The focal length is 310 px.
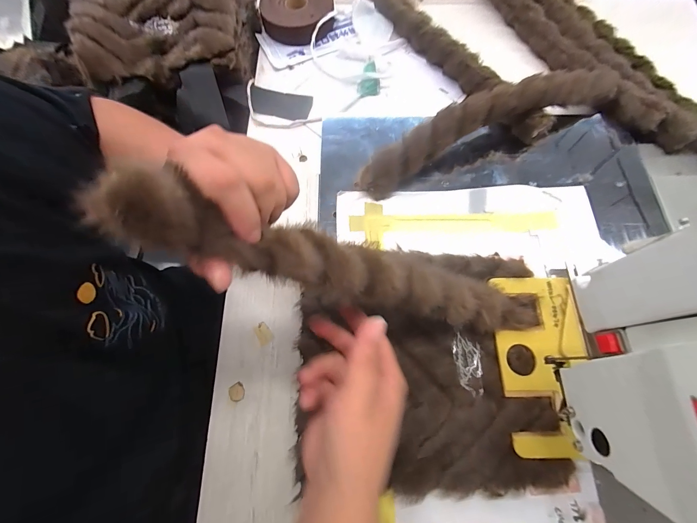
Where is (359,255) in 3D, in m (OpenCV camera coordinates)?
(0.009, -0.005, 0.252)

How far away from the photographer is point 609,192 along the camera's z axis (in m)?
0.412

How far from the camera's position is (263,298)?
38.7 cm

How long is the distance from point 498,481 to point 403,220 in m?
0.293

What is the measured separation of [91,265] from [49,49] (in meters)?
0.614

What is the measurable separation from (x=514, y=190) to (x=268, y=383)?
39.7 cm

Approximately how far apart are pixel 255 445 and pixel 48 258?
0.257 m

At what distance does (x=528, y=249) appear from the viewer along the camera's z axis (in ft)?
1.238

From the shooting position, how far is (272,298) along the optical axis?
15.21 inches

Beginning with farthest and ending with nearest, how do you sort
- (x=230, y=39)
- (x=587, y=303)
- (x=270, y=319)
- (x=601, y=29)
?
1. (x=601, y=29)
2. (x=230, y=39)
3. (x=270, y=319)
4. (x=587, y=303)

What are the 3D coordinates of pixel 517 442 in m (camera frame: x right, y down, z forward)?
(0.168, 0.180, 0.304)

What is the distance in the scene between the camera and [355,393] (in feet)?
0.690

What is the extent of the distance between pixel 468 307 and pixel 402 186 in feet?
0.623

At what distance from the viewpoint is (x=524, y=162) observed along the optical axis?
430 mm

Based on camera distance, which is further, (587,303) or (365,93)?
(365,93)

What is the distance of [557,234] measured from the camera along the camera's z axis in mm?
390

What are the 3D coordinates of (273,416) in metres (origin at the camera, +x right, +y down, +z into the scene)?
(-0.082, 0.171, 0.337)

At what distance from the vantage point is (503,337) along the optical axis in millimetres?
336

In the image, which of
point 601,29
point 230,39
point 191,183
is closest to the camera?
point 191,183

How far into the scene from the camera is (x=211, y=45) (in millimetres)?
453

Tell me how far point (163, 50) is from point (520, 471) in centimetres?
70.4

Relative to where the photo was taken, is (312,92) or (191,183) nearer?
(191,183)

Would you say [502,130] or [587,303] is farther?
[502,130]
